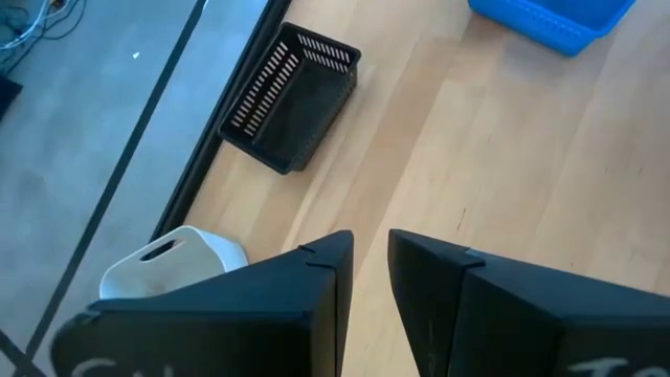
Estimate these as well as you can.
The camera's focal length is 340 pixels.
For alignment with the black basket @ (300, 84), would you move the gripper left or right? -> left
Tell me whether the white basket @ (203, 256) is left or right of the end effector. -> left
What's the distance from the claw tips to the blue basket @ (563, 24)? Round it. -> 0.33 meters
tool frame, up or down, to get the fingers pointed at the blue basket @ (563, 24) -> up
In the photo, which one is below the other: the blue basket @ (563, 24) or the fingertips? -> the fingertips
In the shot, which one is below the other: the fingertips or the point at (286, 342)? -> the point at (286, 342)
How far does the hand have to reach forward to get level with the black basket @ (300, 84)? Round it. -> 0.36 meters
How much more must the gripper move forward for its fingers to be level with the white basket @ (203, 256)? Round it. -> 0.24 meters
